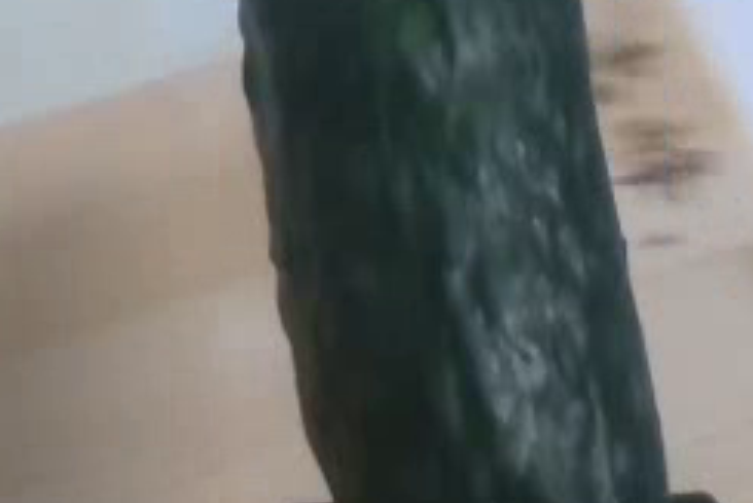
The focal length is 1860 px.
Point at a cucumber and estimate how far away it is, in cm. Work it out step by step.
Location: (439, 199)
Edge pixels: (275, 264), (613, 204)
Size in pixels = √((613 - 275)² + (264 - 204)²) = 343 px
True size ≈ 2.9 cm
Depth = focal length × true size / size in pixels = 1860 × 2.9 / 343 = 15.7 cm
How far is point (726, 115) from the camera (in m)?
0.372
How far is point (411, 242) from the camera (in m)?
0.152
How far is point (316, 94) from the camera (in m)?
0.157
